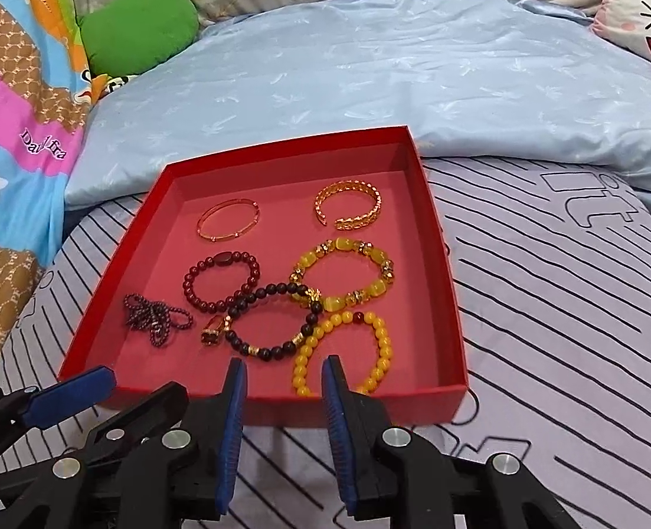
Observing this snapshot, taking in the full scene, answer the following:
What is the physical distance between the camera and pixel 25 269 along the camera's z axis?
0.34 meters

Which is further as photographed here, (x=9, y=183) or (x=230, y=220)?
(x=9, y=183)

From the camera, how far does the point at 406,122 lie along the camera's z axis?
1.107 ft

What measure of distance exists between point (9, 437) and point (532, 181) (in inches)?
16.60

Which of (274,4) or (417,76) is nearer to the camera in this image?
(417,76)

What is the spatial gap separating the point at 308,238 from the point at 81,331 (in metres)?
0.19

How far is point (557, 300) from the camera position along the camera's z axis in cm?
21.7

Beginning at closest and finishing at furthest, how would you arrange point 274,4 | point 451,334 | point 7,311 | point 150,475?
1. point 150,475
2. point 451,334
3. point 7,311
4. point 274,4

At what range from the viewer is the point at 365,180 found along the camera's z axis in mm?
336

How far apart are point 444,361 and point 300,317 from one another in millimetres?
101

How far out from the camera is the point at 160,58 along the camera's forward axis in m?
0.78

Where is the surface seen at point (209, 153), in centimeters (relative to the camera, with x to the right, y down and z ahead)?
(-12.2, -12.0, 36.4)

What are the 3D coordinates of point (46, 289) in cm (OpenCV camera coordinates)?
(-31.1, 2.5, 32.2)

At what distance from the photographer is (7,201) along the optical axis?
0.36 metres

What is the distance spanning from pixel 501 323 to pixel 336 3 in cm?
93.0

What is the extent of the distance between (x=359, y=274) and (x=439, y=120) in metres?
0.19

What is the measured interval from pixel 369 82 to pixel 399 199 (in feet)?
0.68

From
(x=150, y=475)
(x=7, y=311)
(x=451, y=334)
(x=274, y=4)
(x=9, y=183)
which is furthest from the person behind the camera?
(x=274, y=4)

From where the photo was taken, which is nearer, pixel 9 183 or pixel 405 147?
pixel 405 147

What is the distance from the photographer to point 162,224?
32.6cm

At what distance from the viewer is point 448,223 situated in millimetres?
282

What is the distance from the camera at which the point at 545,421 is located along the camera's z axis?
16.8cm

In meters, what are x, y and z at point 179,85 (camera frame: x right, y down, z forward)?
(-0.258, -0.332, 0.574)
